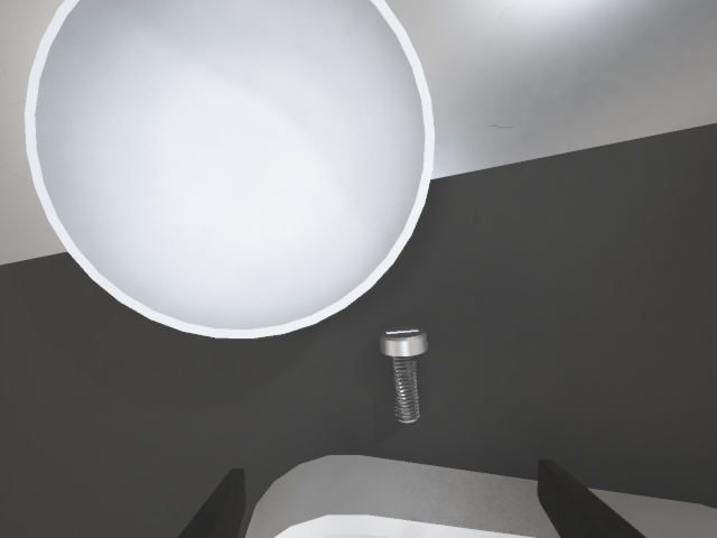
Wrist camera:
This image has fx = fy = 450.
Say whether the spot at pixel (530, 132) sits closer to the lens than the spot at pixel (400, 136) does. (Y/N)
N
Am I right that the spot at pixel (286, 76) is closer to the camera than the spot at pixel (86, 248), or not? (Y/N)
N
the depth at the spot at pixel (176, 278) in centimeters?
~16.1 cm
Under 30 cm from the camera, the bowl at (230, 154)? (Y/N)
Y
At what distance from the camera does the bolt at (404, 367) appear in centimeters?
~17.6 cm
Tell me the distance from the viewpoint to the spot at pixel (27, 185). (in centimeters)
~17.5 cm
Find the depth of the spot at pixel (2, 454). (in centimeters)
~18.7 cm
